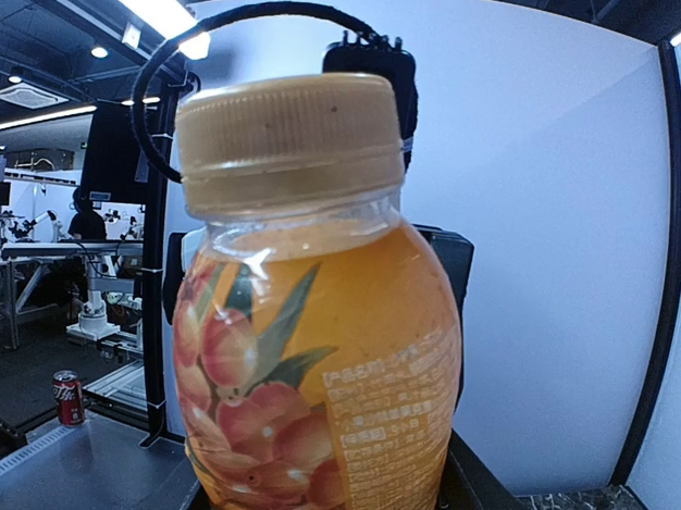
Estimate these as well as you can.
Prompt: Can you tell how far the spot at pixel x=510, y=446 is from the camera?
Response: Relative to the camera, the spot at pixel x=510, y=446 sits at a depth of 597 mm.

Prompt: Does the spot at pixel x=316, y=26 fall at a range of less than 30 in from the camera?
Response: yes

